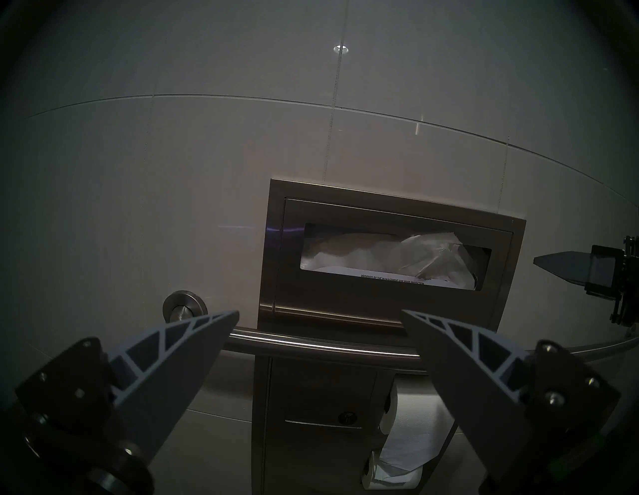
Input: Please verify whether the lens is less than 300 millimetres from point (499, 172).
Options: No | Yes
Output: No
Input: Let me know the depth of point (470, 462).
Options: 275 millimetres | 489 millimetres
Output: 489 millimetres
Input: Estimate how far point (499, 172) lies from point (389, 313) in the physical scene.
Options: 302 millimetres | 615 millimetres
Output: 302 millimetres
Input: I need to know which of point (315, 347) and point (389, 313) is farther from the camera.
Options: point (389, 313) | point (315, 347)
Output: point (389, 313)
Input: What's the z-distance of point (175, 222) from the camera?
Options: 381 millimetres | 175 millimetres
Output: 381 millimetres
